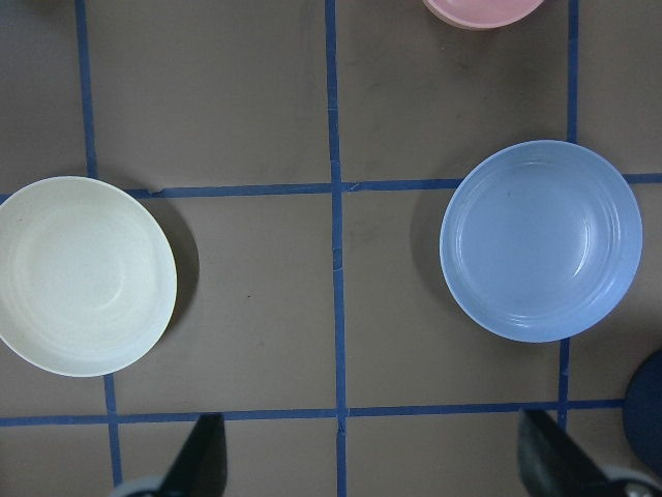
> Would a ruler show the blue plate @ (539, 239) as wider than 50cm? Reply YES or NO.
NO
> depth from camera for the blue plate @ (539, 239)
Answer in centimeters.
49.3cm
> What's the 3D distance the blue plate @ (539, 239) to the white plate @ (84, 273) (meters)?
0.469m
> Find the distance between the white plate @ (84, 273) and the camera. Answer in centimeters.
49.6cm
